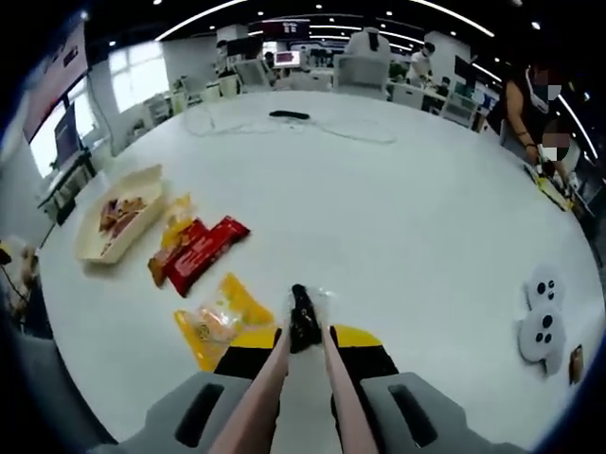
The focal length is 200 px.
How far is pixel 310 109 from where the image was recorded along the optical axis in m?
0.52

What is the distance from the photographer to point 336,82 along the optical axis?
1312mm

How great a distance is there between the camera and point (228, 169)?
291mm

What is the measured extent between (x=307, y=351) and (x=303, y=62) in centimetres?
312.9

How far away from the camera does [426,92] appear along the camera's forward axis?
1807 mm

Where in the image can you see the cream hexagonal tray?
[114, 222]

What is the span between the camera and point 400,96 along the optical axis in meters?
1.81

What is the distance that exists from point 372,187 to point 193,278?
239 millimetres

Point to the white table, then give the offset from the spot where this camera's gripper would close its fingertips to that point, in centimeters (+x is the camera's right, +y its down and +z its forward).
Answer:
(417, 218), offset (12.5, -7.6, 9.1)

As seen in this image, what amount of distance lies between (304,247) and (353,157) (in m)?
0.20

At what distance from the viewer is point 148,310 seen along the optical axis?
0.14m

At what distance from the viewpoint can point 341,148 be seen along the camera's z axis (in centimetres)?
33.4

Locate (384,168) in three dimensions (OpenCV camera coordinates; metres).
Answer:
(0.125, -0.105, 0.290)

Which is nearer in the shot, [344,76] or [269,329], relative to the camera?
[269,329]

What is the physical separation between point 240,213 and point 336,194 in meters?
0.12

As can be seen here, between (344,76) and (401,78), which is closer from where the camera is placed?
(344,76)

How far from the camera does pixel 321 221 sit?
0.704 feet

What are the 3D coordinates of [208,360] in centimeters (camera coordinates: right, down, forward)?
(-7.1, 9.2, 11.2)

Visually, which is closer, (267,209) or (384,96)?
(267,209)

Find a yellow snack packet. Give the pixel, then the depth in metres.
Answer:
(216, 322), 0.137 metres
